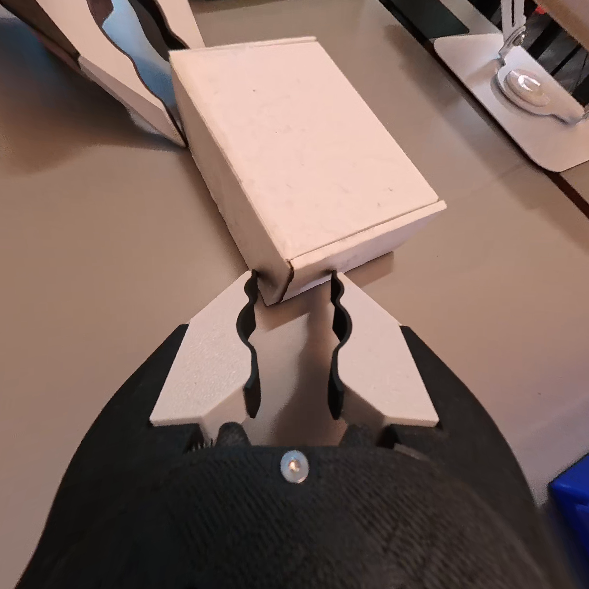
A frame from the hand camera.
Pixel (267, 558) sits 3.9 centimeters from the camera.
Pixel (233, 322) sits 9.3 centimeters from the camera.
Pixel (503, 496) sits 4.9 centimeters from the camera.
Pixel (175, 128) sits 17.5 centimeters from the camera.
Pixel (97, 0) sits 17.5 centimeters from the camera.
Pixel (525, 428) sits 16.5 centimeters from the camera.
